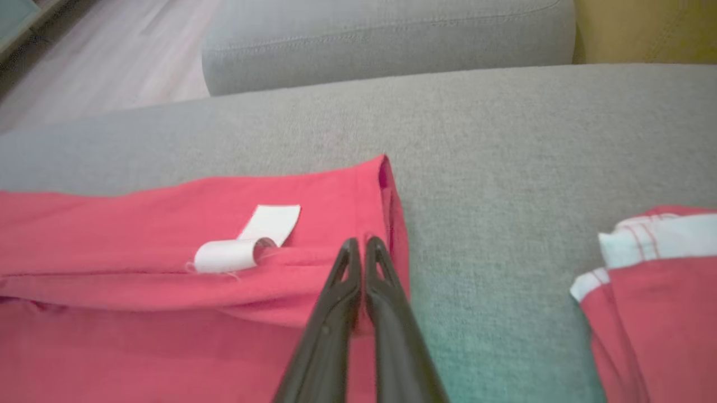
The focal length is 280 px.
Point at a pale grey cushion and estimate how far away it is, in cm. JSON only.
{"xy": [282, 42], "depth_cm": 37.4}
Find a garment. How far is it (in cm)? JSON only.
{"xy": [130, 329], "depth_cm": 14.5}
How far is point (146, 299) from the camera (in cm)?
12.5
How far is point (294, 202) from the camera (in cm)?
15.4
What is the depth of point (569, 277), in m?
0.130
